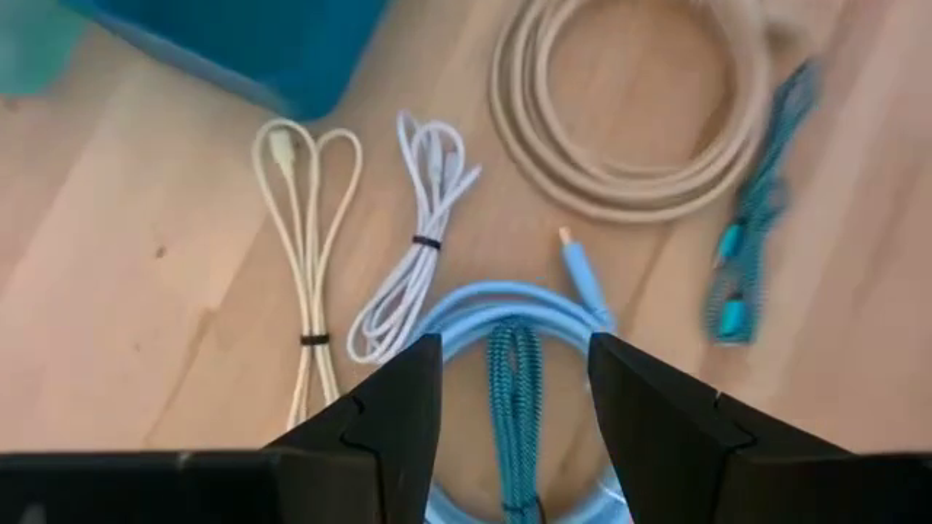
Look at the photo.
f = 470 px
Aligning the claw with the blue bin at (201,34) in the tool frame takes 0.13 meters left and 0.08 meters up.
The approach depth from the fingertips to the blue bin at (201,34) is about 0.14 meters.
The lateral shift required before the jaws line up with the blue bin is 0.13 meters left.
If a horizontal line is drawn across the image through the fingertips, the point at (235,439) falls below it.
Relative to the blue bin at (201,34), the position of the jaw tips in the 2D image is lower.
